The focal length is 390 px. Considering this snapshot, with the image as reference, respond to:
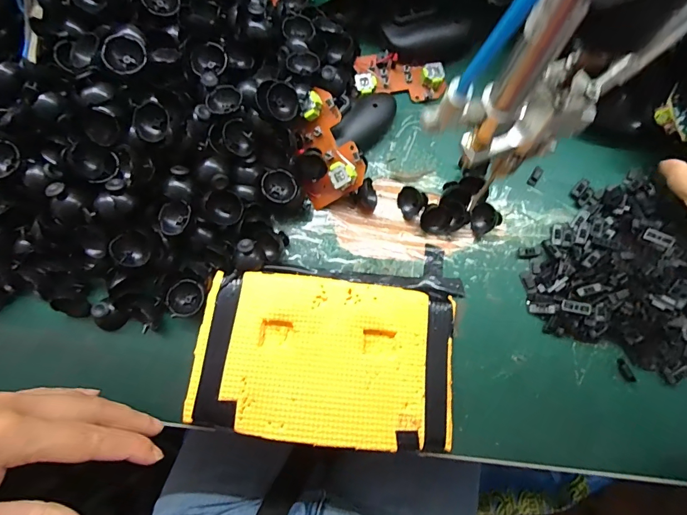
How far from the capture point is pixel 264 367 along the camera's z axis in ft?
0.966

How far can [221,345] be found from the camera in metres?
0.300

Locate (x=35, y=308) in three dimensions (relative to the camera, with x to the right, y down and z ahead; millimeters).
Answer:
(-250, 42, 319)

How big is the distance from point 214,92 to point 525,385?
1.106 feet

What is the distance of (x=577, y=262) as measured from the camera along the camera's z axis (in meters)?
0.322

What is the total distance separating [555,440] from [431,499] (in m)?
0.198

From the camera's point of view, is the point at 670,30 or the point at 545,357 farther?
the point at 545,357

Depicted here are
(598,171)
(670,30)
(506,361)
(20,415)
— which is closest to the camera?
(670,30)

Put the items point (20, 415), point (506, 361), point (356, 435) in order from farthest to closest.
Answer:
1. point (506, 361)
2. point (356, 435)
3. point (20, 415)

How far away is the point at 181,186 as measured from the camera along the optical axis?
301 mm

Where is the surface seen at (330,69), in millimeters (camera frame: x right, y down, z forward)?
(-11, -158, 329)

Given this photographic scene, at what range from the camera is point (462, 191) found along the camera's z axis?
13.19 inches

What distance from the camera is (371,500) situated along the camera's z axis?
1.445ft

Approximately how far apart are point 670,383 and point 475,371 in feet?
0.509

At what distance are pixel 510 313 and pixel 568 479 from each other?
561mm

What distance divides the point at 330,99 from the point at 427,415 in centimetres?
25.9

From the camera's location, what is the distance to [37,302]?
31.9 centimetres

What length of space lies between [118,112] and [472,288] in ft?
1.004

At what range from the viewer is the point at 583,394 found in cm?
30.8

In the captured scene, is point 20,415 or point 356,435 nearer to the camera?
point 20,415

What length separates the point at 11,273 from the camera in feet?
1.035

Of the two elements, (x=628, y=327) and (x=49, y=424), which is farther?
(x=628, y=327)

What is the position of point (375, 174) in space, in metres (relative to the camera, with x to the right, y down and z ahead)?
(0.029, -0.074, 0.352)
